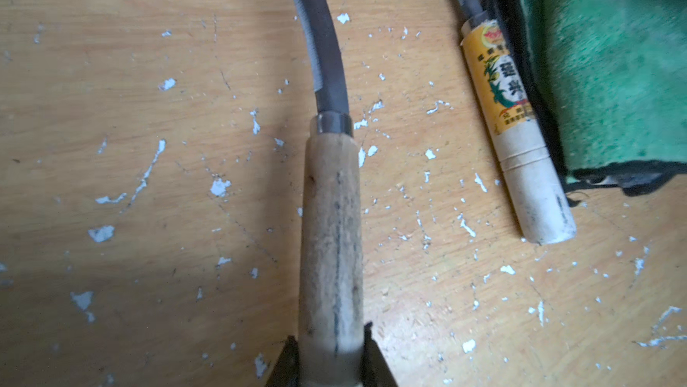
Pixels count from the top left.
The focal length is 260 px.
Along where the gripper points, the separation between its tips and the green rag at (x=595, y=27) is 10.4 centimetres.
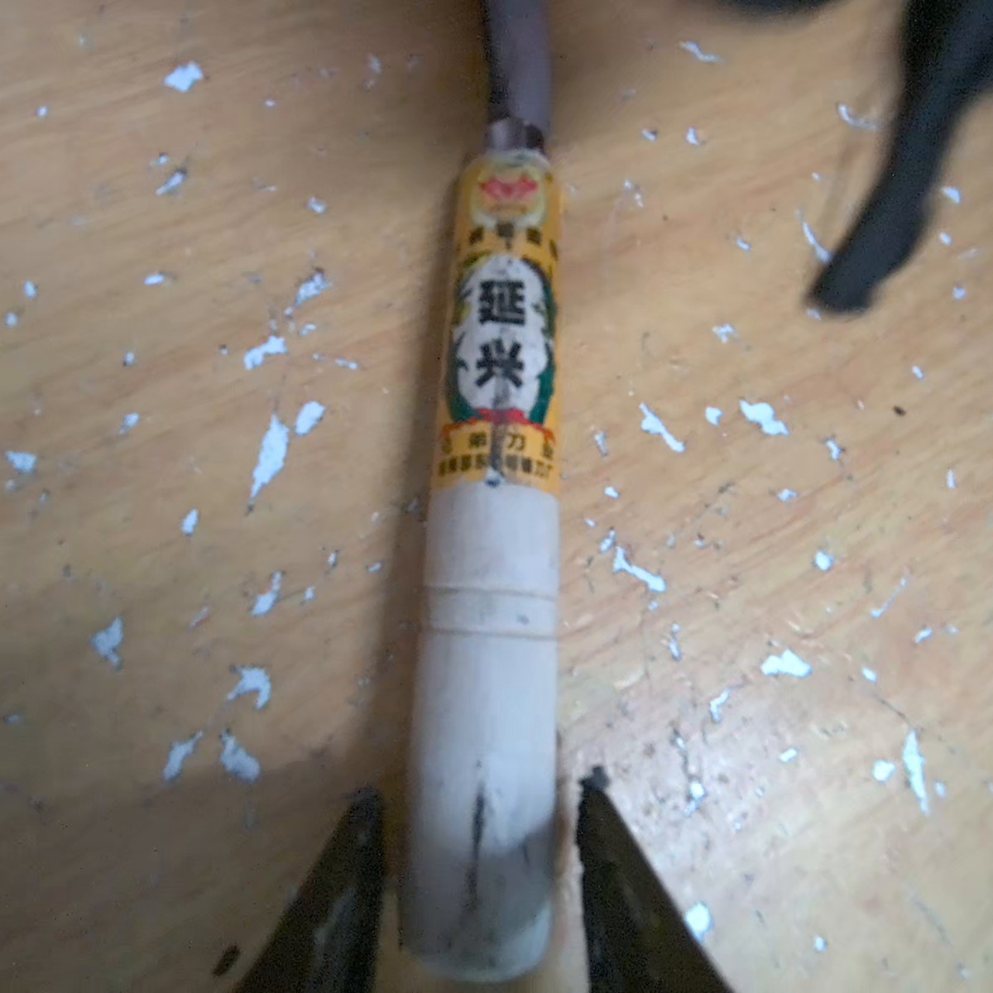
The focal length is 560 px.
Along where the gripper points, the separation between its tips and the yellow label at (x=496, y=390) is 2.9 centimetres.
